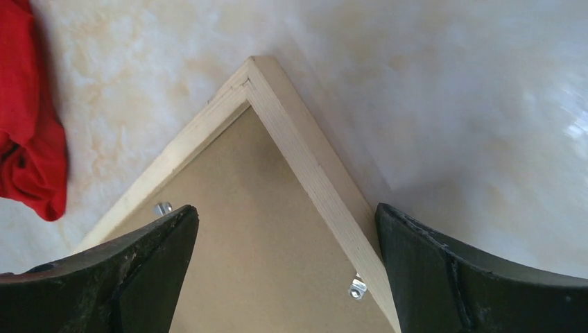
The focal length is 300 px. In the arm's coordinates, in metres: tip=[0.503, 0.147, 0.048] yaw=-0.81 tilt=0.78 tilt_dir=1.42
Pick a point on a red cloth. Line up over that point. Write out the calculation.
Red cloth: pixel (33, 155)
Where the gripper would land: (306, 196)
Offset right in the picture ≈ -0.263 m
Offset up in the picture ≈ -0.005 m, ignoring height (the point only appears above the landing spot because of the viewpoint)
Picture right, in the arm's axes = (cos(yaw), sin(yaw)) = (cos(-0.81), sin(-0.81)) = (0.689, -0.724)
Picture up, in the arm's axes = (-sin(yaw), cos(yaw)) = (0.724, 0.689)
Move = offset right * picture right + offset up * picture up = -0.263 * (0.689, -0.724) + (-0.005) * (0.724, 0.689) = (-0.185, 0.187) m
New position = tip + move = (0.503, 0.147) + (-0.185, 0.187) = (0.318, 0.334) m
Distance to move = sqrt((-0.185)^2 + 0.187^2) = 0.263 m
Lined up before the move (within 0.02 m)? 0.263 >= 0.02, so no
